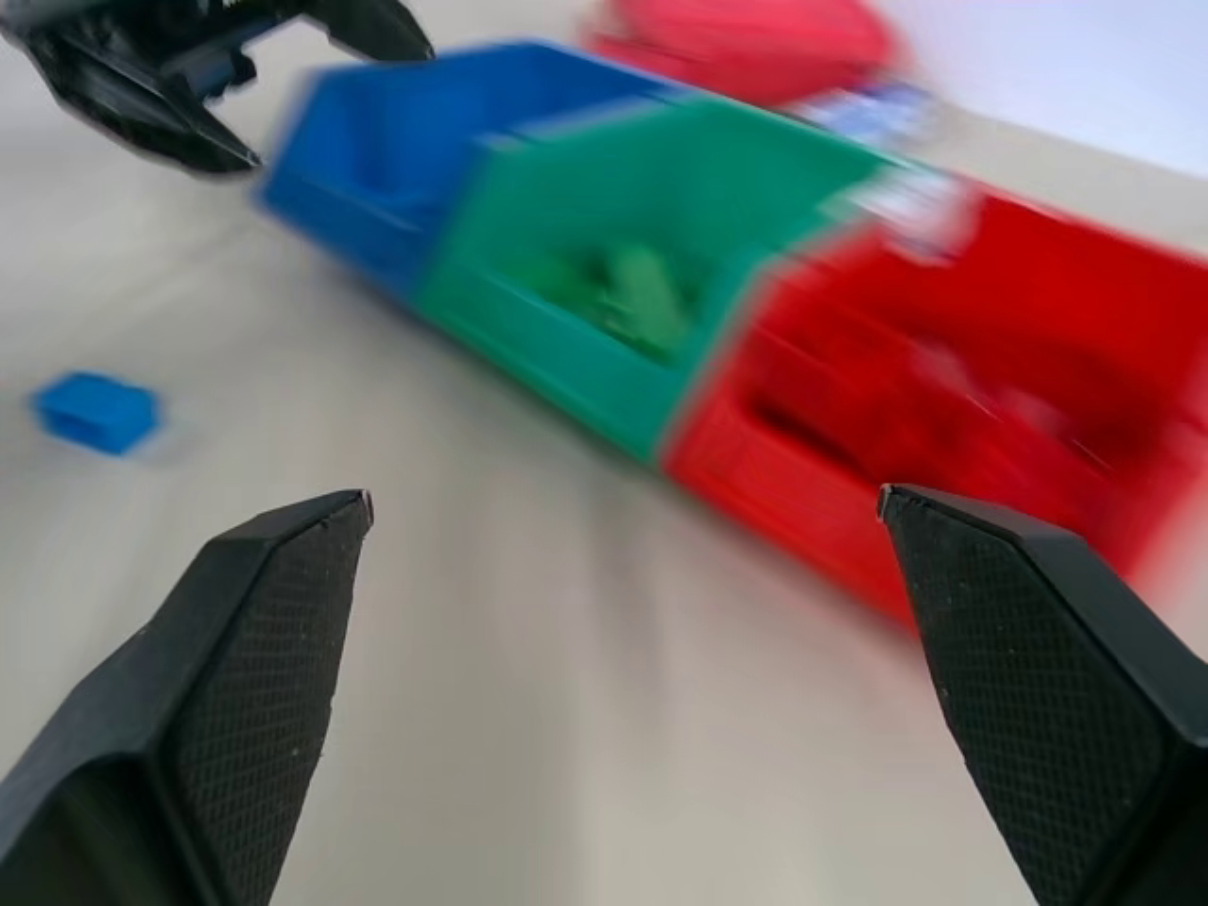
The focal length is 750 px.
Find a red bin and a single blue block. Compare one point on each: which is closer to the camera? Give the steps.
Red bin: at (984, 404), depth ~ 22.1 cm
Single blue block: at (93, 408), depth ~ 24.8 cm
Depths: 22.1 < 24.8
Answer: red bin
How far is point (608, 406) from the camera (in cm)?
25.3
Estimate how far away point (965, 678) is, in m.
0.081
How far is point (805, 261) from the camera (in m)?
0.238
